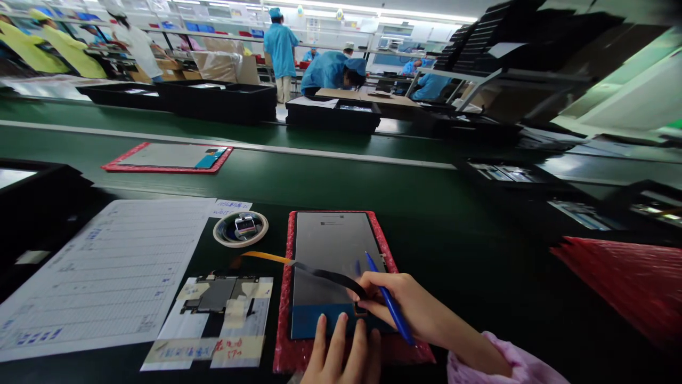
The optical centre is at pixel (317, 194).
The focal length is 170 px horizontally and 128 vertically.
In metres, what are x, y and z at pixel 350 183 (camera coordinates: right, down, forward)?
(0.113, -0.051, 0.559)

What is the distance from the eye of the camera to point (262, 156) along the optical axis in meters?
0.578

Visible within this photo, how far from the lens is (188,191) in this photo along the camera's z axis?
0.431 m

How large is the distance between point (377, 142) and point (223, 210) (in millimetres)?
823

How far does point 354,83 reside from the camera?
1776 millimetres

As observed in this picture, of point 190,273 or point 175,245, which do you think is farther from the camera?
point 175,245

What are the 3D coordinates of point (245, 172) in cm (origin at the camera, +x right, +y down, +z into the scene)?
(-22.4, -9.2, 51.6)

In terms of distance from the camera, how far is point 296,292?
9.88 inches

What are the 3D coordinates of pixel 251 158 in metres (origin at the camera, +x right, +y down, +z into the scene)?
(-0.223, -0.168, 0.564)

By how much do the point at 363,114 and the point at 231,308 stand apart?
0.922 metres

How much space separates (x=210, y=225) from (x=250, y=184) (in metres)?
0.199

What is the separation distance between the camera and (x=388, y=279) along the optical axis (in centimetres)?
21.2

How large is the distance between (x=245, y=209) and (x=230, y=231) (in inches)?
2.76

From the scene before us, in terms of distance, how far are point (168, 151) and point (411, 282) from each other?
795mm

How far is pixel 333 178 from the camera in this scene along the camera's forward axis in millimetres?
553

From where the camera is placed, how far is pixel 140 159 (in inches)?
20.59

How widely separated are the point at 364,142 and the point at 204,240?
830 mm

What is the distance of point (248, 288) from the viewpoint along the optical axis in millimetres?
252

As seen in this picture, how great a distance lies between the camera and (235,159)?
555 mm
